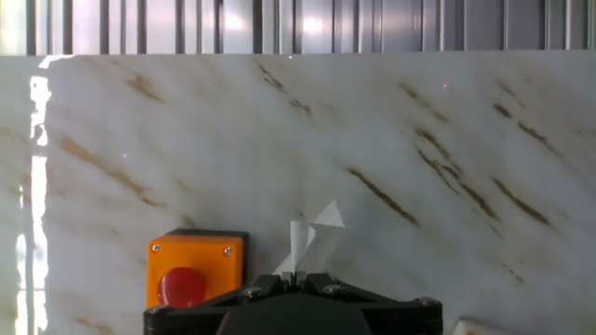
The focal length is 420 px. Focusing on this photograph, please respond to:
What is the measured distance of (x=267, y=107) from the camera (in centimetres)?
42.3

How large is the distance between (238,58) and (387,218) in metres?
0.22

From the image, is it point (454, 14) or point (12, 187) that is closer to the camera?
point (454, 14)

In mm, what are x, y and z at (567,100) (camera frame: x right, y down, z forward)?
(255, -60, 405)

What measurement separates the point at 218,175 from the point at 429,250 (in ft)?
0.73

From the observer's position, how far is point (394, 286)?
0.42 m

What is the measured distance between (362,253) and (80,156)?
1.002 feet

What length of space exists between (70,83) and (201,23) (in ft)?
0.49

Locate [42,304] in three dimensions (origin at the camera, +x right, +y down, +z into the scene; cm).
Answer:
(-27.1, 14.8, 44.3)

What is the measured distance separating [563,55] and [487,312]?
0.26 metres

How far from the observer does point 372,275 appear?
1.377 ft

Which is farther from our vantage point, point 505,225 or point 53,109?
point 53,109

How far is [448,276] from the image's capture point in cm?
41.5

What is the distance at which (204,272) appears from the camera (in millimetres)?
364

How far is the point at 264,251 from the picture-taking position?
1.399ft

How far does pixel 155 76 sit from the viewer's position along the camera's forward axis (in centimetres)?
43.0

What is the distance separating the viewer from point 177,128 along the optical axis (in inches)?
16.91

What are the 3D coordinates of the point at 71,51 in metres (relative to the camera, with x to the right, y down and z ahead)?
(-0.237, -0.116, 0.436)

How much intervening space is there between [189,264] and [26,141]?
0.23 meters

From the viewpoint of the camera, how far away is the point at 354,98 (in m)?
0.42
